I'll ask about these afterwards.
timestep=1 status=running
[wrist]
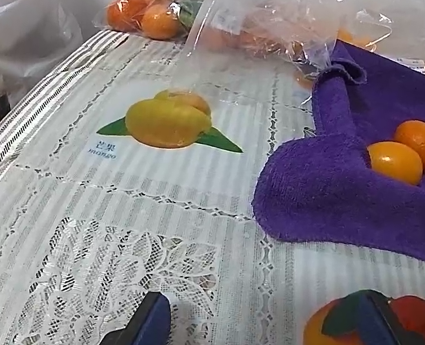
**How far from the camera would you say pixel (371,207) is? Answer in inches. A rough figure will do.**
That's 6 inches.

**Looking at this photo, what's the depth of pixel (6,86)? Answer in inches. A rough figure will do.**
I'd say 14 inches.

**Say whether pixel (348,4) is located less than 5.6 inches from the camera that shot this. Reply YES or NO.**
NO

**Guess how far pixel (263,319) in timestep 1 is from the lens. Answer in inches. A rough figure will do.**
Around 5 inches.

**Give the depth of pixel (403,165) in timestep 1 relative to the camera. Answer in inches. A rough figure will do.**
7 inches, roughly.

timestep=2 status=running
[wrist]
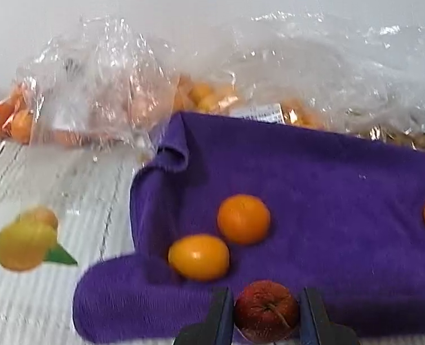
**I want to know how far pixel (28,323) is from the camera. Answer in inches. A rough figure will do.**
Around 8 inches.

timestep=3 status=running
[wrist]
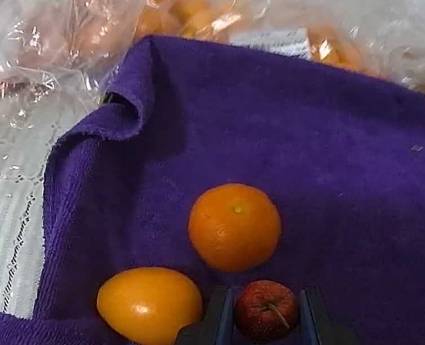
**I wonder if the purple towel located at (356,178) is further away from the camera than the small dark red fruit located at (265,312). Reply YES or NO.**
YES

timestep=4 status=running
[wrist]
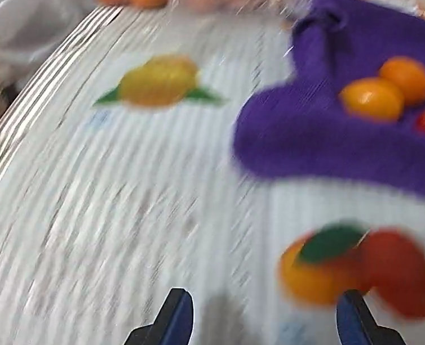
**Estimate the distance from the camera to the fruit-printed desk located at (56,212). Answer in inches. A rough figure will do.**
7 inches or so.

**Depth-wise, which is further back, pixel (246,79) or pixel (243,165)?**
Pixel (246,79) is further.

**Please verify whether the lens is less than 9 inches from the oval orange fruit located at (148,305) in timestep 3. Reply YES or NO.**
YES

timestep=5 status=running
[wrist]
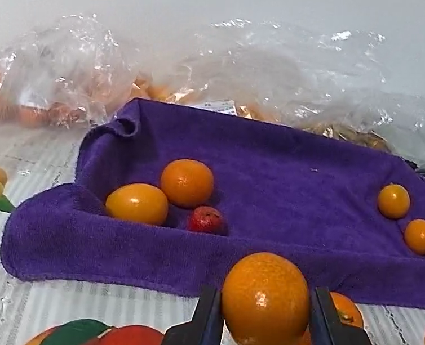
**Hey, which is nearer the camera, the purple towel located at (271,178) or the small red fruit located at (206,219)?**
That would be the small red fruit.

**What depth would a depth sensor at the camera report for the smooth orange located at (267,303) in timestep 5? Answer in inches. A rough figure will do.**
4 inches or so.

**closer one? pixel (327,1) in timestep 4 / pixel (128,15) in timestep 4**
Pixel (327,1) in timestep 4, by the look of it.

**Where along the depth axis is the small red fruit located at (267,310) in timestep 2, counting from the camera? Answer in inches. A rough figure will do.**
4 inches from the camera.

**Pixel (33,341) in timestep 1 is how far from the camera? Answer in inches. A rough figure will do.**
It's 4 inches away.

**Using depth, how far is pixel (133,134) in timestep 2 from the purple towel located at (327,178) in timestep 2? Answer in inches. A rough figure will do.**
That's roughly 8 inches.

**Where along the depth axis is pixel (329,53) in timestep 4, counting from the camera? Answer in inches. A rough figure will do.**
Roughly 9 inches.

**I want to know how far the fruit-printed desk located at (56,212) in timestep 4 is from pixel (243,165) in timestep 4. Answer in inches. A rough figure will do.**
roughly 4 inches

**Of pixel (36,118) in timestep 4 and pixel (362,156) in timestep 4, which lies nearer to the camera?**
Pixel (362,156) in timestep 4 is the nearer one.

